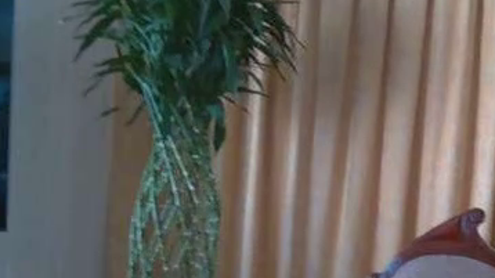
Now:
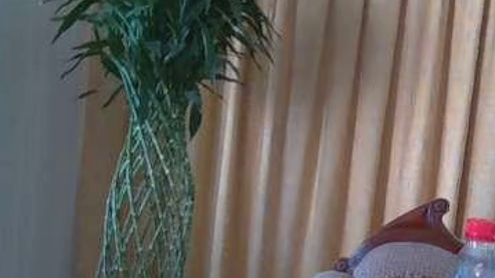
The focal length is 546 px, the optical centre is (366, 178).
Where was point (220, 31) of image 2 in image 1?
[241, 42]
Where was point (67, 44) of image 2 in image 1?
[88, 62]
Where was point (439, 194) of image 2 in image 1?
[473, 203]
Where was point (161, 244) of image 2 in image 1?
[187, 262]
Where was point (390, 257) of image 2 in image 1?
[424, 272]
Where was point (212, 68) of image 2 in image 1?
[234, 81]
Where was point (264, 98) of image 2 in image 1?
[290, 110]
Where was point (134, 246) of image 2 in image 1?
[160, 266]
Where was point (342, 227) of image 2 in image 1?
[373, 240]
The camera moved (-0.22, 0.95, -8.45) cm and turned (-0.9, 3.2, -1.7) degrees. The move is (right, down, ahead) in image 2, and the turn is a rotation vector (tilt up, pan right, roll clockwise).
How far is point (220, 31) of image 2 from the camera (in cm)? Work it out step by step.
Same point in image 1: (241, 42)
Lens distortion: small
Without the rotation = (241, 42) rotated by (0.9, -3.2, 1.7) degrees = (212, 27)
Parallax in x = 212 - 220 = -8 px, too small to triangulate
Depth by eye ≈ 187.0 cm
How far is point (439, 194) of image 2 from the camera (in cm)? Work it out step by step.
Same point in image 1: (473, 203)
Lens distortion: small
Without the rotation = (473, 203) rotated by (0.9, -3.2, 1.7) degrees = (441, 197)
Parallax in y = 197 - 194 = 3 px, too small to triangulate
Depth by eye ≈ 244.1 cm
